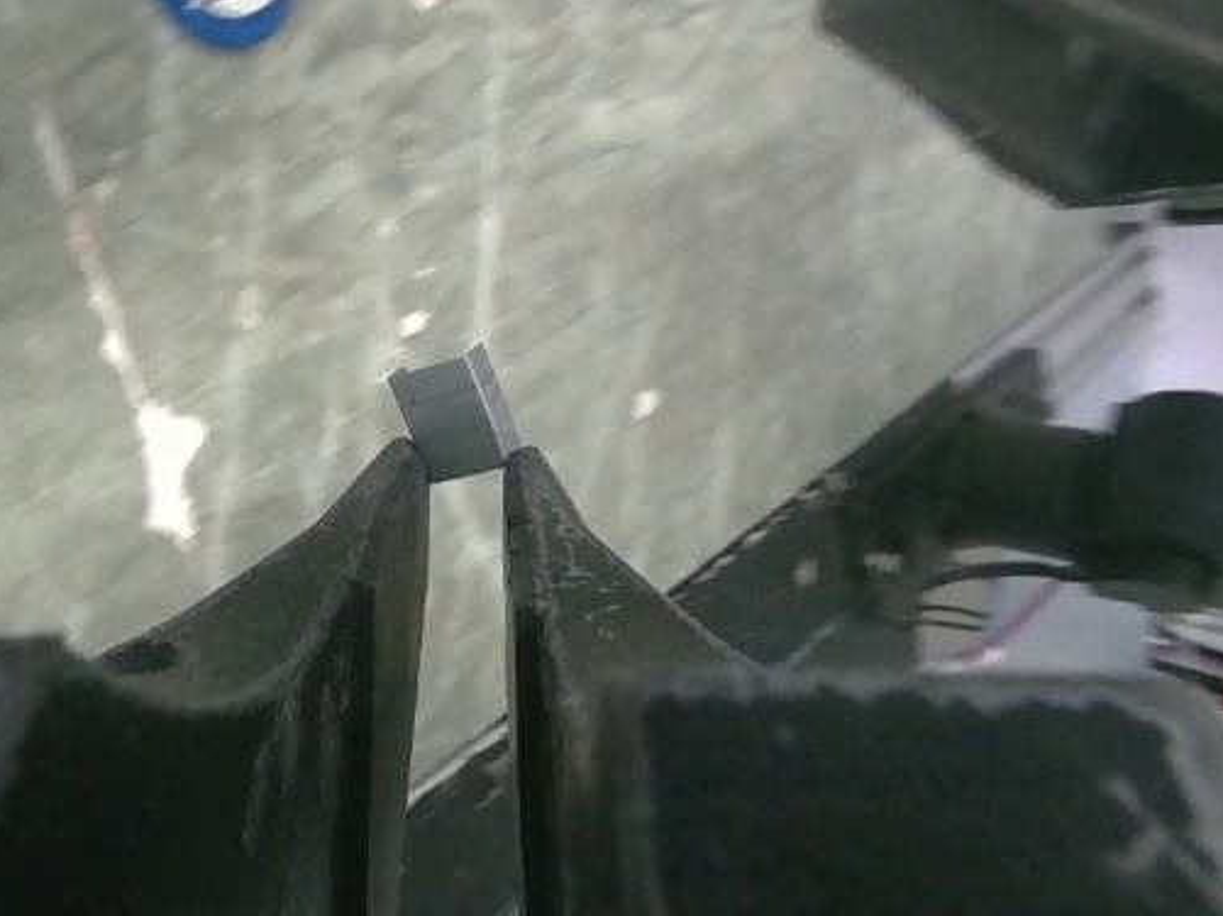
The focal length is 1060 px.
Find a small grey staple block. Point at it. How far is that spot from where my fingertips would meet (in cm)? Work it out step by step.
Where the fingertips would meet: at (466, 460), depth ≈ 14.9 cm
Small grey staple block: at (450, 401), depth ≈ 13.9 cm
Ahead = object depth - fingertip depth = 13.9 - 14.9 = -1.0 cm
Right of the fingertips ≈ -0.2 cm
Down from the fingertips ≈ -0.9 cm
Distance = sqrt(ahead^2 + right^2 + down^2) = sqrt((-1.0)^2 + (-0.2)^2 + (-0.9)^2) = 1.4 cm
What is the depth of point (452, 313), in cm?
32.1
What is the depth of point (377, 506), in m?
0.111
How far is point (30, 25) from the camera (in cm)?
23.8
